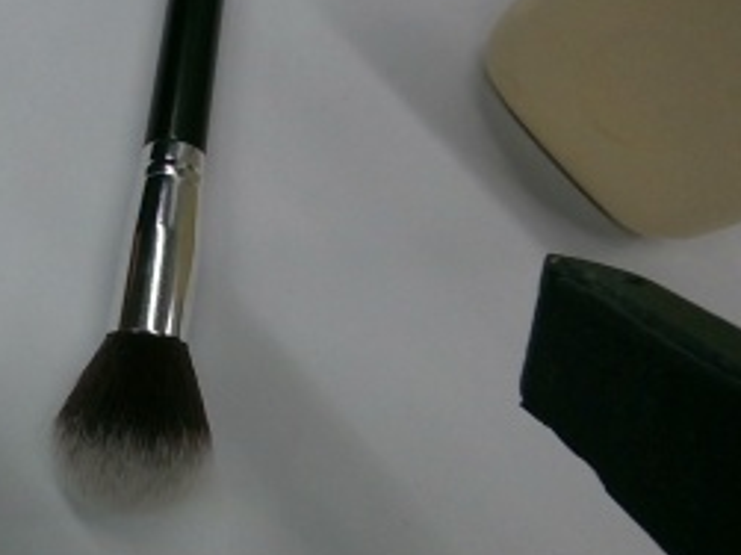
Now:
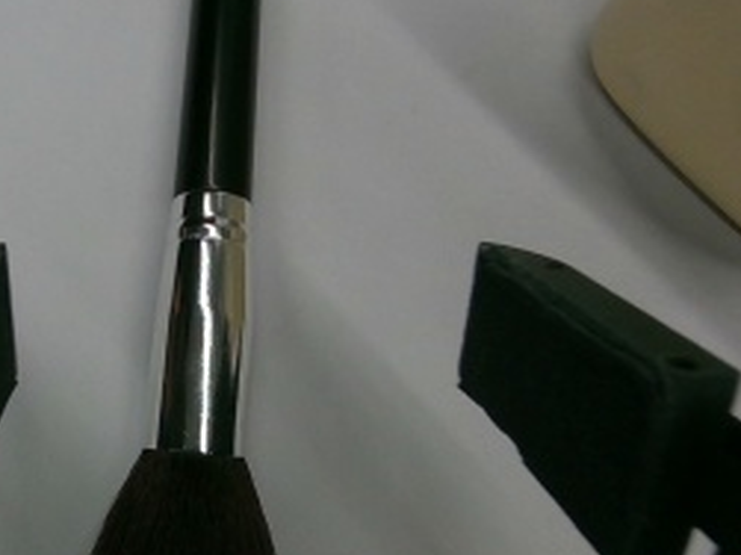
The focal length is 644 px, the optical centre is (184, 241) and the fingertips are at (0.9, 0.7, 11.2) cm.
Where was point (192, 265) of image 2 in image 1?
[153, 194]
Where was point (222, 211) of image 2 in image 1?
[181, 157]
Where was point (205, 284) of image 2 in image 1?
[162, 210]
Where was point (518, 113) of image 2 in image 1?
[431, 111]
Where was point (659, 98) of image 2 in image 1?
[533, 98]
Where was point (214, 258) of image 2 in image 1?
[170, 190]
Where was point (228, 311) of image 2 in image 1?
[179, 231]
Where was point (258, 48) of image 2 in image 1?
[218, 38]
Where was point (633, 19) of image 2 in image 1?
[511, 33]
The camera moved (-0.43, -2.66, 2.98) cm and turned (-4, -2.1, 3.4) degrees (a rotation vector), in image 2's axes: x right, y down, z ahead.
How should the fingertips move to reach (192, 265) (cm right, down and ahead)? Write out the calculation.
Match in image 1: (153, 194)
Lens distortion: small
Without the rotation = (153, 194) rotated by (4, 2.1, -3.4) degrees = (172, 150)
Parallax in y = 150 - 265 = -115 px
Pixels from centre = 150 - 241 = -91 px
Depth = (focal length * move down - pixels from centre * move ahead) / parallax = (644 * (-2.66) - (-91) * 2.98) / (-115) = (-1713.04 - (-271.18)) / (-115) = -1441.86 / (-115) = 12.5 cm
Right of the camera = (x - centre x) * depth / focal length = (192 - 184) * 12.5 / 644 = 0.2 cm
Down from the camera = (y - centre y) * depth / focal length = (265 - 241) * 12.5 / 644 = 0.5 cm
Offset = (right, down, depth) - fingertips = (0.2, 0.5, 12.5) - (0.9, 0.7, 11.2) = (-0.7, -0.2, 1.3) cm
Between the fingers? maybe
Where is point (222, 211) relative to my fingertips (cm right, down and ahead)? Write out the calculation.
Match in image 1: (181, 157)
Lens distortion: small
Without the rotation = (181, 157) rotated by (4, 2.1, -3.4) degrees = (198, 110)
Parallax in y = 110 - 211 = -101 px
Pixels from centre = 110 - 241 = -131 px
Depth = (focal length * move down - pixels from centre * move ahead) / parallax = (644 * (-2.66) - (-131) * 2.98) / (-101) = (-1713.04 - (-390.38)) / (-101) = -1322.66 / (-101) = 13.1 cm
Right of the camera = (x - centre x) * depth / focal length = (222 - 184) * 13.1 / 644 = 0.8 cm
Down from the camera = (y - centre y) * depth / focal length = (211 - 241) * 13.1 / 644 = -0.6 cm
Offset = (right, down, depth) - fingertips = (0.8, -0.6, 13.1) - (0.9, 0.7, 11.2) = (-0.1, -1.3, 1.9) cm
Between the fingers? no
